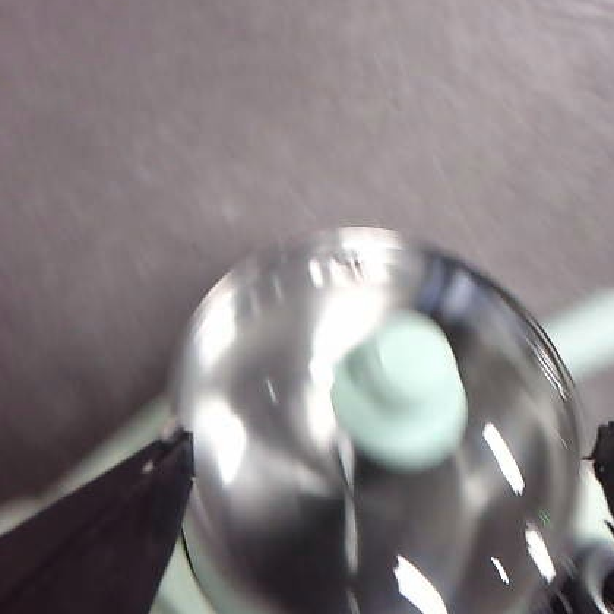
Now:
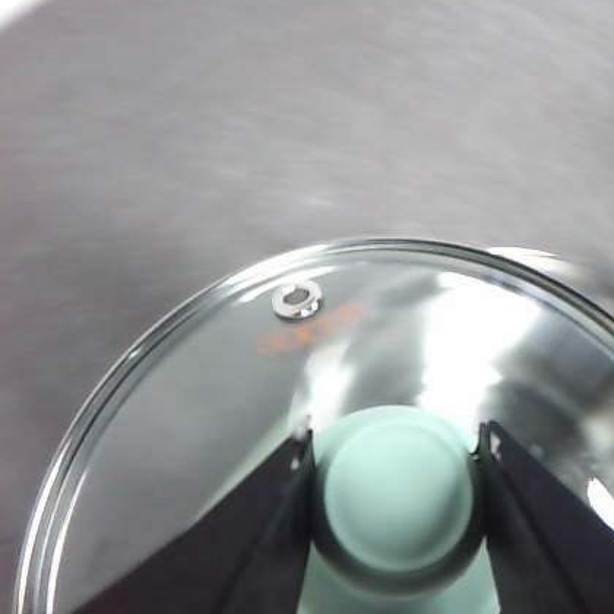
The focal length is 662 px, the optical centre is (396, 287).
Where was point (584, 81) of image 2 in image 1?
[481, 145]
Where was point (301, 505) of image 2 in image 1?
on the gripper
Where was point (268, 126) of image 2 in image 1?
[191, 139]
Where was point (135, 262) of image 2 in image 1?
[40, 242]
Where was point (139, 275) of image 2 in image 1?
[42, 254]
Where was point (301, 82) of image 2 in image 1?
[228, 107]
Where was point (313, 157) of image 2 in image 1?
[230, 172]
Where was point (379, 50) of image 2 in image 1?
[304, 91]
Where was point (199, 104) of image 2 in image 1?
[127, 111]
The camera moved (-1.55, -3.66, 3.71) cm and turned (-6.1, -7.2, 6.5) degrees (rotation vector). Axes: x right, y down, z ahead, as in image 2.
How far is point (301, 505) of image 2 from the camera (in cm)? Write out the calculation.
In image 1: it moves with the camera, so can't triangulate
Estimated depth ≈ 10.6 cm
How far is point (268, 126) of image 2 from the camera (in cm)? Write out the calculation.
In image 1: (191, 139)
Lens distortion: small
Corrected for the turn = (191, 139) rotated by (6.1, 7.2, -6.5) degrees = (256, 89)
Disparity in y = 89 − 126 = -37 px
Pixels from centre = 89 − 287 = -198 px
Depth = (focal length × move down − pixels from centre × move ahead) / disparity = (662 × (-3.66) − (-198) × 3.71) / (-37) = (-2422.92 − (-734.58)) / (-37) = -1688.34 / (-37) = 45.6 cm
